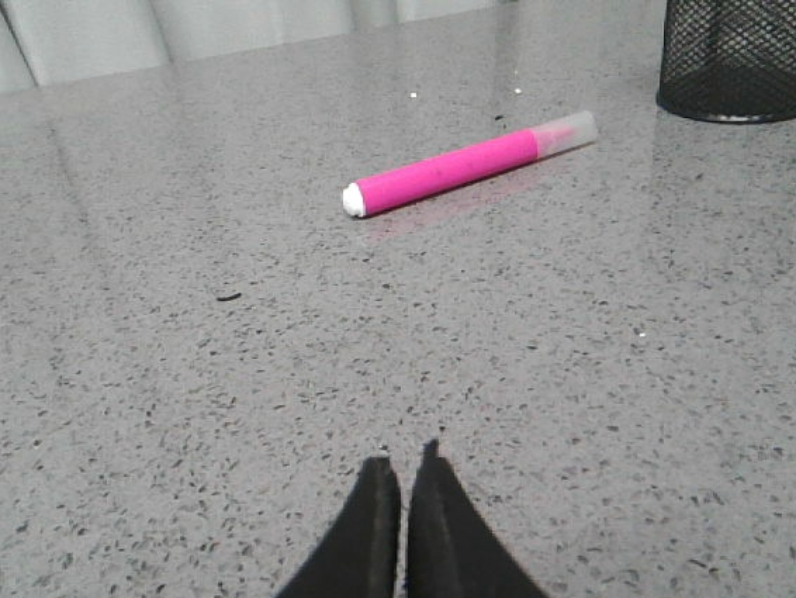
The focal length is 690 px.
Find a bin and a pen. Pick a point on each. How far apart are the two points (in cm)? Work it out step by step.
Bin: pixel (750, 58), depth ~ 33.2 cm
Pen: pixel (469, 165), depth ~ 31.8 cm
Difference in the image plane ~ 14.4 cm
Depth difference = 33.2 - 31.8 = 1.4 cm
Total distance = sqrt(difference in the image plane**2 + depth difference**2) = sqrt(14.4**2 + 1.4**2) = 14.5 cm
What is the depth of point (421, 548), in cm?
9.4
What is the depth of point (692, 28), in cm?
34.5
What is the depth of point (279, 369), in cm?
22.2
